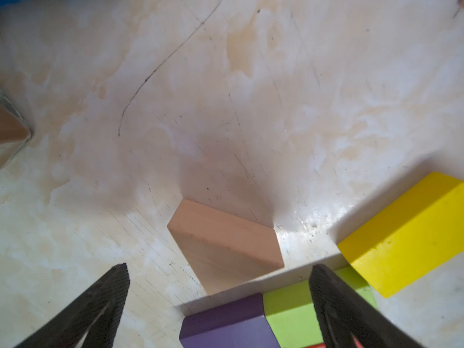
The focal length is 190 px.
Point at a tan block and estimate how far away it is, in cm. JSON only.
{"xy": [225, 244], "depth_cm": 9.3}
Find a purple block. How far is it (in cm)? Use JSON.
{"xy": [225, 325], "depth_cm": 12.3}
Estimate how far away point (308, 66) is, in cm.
9.4
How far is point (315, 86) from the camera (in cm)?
9.6
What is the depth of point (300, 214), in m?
0.113
